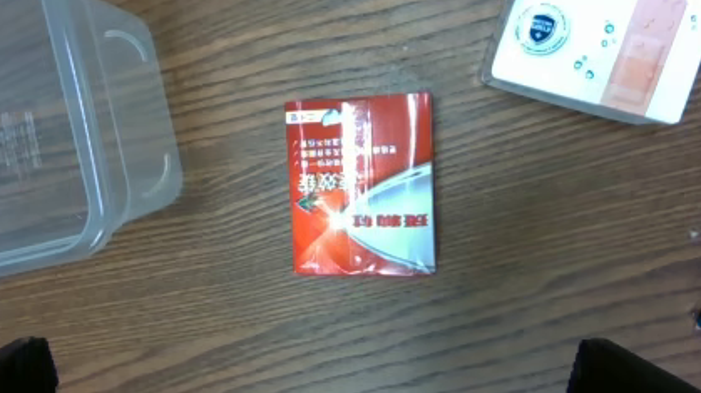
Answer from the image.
### checking depth order, the surface at (608, 204) or the surface at (19, 114) nearer the camera?
The surface at (608, 204)

### 70 cm: is the surface at (235, 87) farther than that from the camera? Write 1 for yes and 0 for no.
0

### closest to cam between the surface at (537, 52) and the surface at (343, 315)?
The surface at (537, 52)

### For this image, determine the depth of the surface at (357, 387). Report lengths in centimetres.
30.7 cm

### The surface at (10, 326) is less than 60 cm from camera, true? Write 1 for yes and 0 for no.
1

### Measure the straight-line distance from the surface at (537, 52) to the surface at (235, 87). Report lengths in centimetres.
15.7 cm

### Now find how far the surface at (608, 204) is from the surface at (357, 387). Report lengths in centimetres.
16.2 cm

